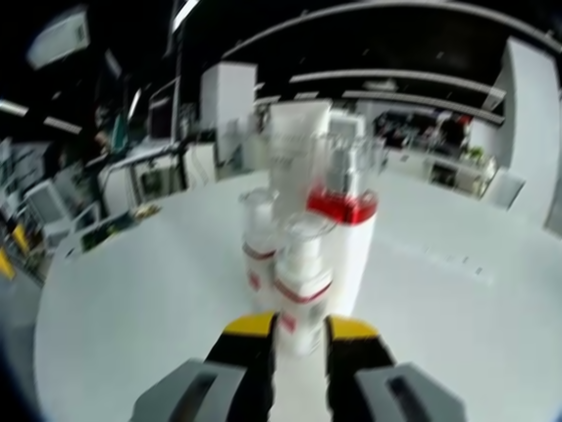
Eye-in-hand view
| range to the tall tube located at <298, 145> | 5.2 in |
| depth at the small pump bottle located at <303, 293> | 4.1 in |
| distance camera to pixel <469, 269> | 8.2 in |
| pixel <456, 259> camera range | 9.3 in |
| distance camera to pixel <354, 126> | 36.4 in |
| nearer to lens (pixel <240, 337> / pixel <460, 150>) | Pixel <240, 337> |
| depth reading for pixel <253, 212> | 5.5 in |
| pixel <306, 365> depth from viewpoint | 5.2 in |
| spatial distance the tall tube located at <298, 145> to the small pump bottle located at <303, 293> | 3.6 in |
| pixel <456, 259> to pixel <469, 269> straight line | 1.2 in |
